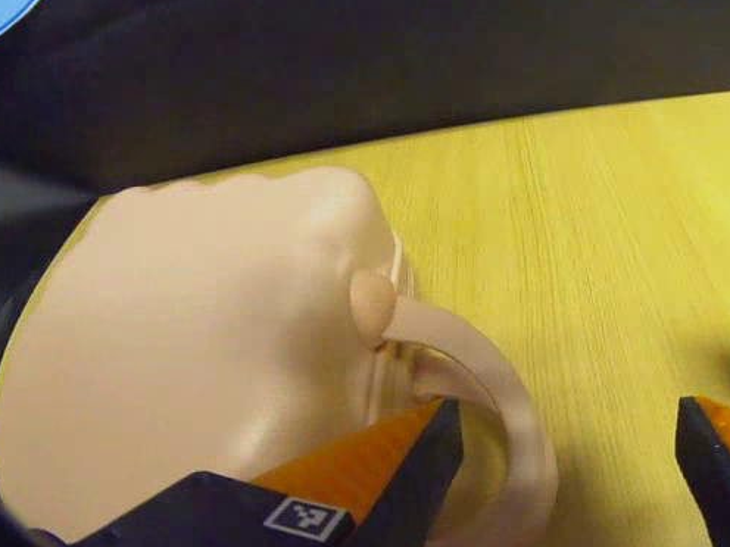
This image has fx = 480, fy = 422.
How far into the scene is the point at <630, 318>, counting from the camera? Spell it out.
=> twenty-seven centimetres
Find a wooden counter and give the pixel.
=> <601, 244>
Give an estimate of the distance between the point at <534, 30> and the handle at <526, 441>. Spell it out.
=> forty centimetres
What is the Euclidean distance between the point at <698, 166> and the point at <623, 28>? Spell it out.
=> eighteen centimetres
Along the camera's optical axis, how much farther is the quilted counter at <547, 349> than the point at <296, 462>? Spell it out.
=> not in view
